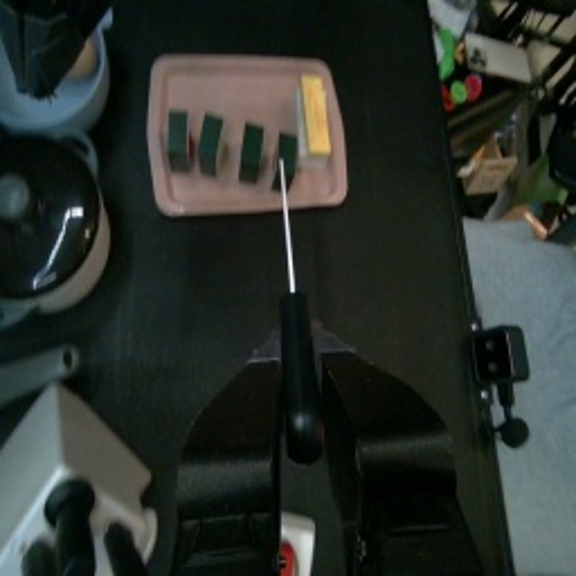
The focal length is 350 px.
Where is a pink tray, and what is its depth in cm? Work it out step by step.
Location: (228, 199)
Opposite edges: (147, 135), (343, 135)
Apparent size = 343 - 147 = 196 px
True size ≈ 22.9 cm
Distance from the camera = focal length × true size / apparent size = 350 × 22.9 / 196 = 40.9 cm
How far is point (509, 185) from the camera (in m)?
0.900
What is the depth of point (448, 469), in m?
0.072
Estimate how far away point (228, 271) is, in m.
0.379
